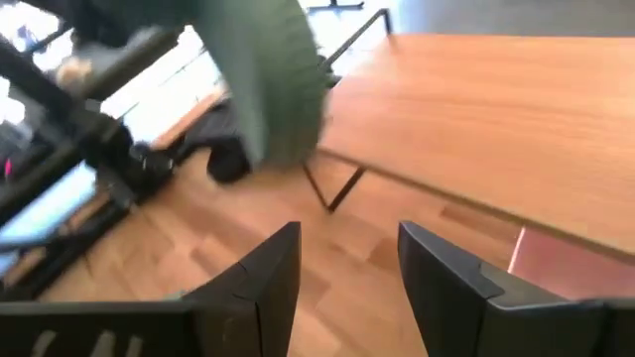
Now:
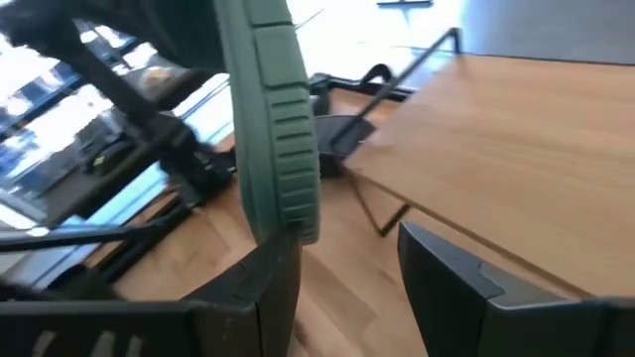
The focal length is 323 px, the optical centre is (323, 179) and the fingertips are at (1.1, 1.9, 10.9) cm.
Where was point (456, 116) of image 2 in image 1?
[392, 86]
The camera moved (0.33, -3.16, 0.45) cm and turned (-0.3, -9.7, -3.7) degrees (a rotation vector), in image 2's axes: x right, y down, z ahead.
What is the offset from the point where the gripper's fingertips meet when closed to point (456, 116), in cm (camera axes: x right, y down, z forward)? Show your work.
In image 1: (392, 86)
Lens distortion: small
Corrected for the turn = (392, 86) rotated by (0.3, 9.7, 3.7) degrees = (458, 86)
Shift in y = 86 - 116 = -30 px
Pixels from centre = 86 - 179 = -93 px
Depth = (focal length · move down - pixels from centre · move ahead) / shift = (323 · (-3.16) - (-93) · 0.45) / (-30) = (-1020.68 - (-41.85)) / (-30) = -978.83 / (-30) = 32.6 cm
Right of the camera ≈ 13.6 cm
Down from the camera ≈ -6.5 cm
From the fingertips = (right, down, depth) - fingertips = (13.6, -6.5, 32.6) - (1.1, 1.9, 10.9) = (12.5, -8.4, 21.7) cm
Between the fingers? no
